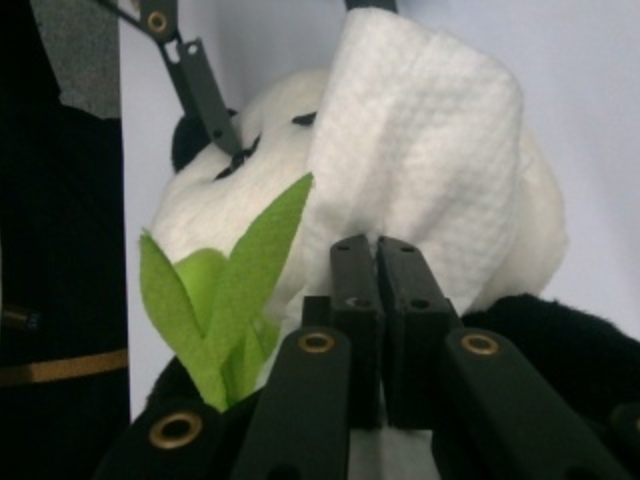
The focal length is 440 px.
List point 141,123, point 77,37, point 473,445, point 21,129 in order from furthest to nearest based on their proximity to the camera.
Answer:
point 77,37
point 21,129
point 141,123
point 473,445

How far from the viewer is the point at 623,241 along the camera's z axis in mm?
221

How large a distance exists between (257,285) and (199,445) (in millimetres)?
55

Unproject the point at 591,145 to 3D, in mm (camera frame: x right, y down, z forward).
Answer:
(155, -54, 244)

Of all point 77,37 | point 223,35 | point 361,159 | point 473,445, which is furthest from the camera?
point 77,37

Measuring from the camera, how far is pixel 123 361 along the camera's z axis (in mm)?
283

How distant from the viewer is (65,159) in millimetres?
309

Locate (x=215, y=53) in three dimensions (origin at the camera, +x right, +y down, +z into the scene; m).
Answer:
(-0.062, -0.111, 0.258)

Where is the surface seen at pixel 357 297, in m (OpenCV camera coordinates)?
(0.007, 0.010, 0.080)

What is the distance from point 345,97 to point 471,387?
0.258 feet

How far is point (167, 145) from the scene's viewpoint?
0.761 ft

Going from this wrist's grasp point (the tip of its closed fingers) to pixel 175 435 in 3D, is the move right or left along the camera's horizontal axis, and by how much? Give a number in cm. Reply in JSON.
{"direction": "left", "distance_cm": 3.0}

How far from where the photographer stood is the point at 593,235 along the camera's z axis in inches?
8.72

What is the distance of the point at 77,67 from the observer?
1119mm

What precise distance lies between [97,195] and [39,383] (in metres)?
0.126

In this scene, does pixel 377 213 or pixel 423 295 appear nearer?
pixel 423 295

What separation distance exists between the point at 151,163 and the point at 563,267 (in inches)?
8.54

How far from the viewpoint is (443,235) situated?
4.49 inches

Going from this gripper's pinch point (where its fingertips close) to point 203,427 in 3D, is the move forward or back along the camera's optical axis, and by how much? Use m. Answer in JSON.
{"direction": "back", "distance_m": 0.057}

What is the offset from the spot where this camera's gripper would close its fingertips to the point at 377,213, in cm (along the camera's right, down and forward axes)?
(0.4, -1.4, 0.3)

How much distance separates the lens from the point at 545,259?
0.120 meters

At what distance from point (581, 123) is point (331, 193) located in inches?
8.38

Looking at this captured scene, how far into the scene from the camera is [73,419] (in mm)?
269

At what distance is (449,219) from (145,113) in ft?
0.631

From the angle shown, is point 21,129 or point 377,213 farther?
point 21,129

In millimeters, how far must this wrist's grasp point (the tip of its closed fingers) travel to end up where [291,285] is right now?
21

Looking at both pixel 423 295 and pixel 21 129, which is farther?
pixel 21 129
